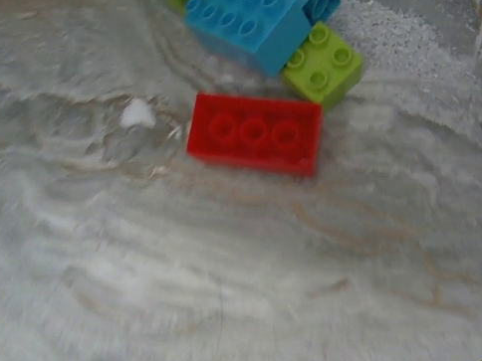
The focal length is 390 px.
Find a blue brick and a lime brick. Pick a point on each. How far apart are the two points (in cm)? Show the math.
Blue brick: at (251, 27), depth ≈ 18.0 cm
Lime brick: at (325, 65), depth ≈ 19.0 cm
Offset in the image plane ≈ 3.8 cm
Depth offset = 19.0 - 18.0 = 1.0 cm
Total distance = sqrt(offset in the image plane^2 + depth offset^2) = sqrt(3.8^2 + 1.0^2) = 3.9 cm
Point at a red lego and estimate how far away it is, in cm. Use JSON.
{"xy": [254, 132], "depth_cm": 19.4}
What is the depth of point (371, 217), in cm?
20.0
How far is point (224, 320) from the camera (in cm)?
20.8
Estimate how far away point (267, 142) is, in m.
0.19
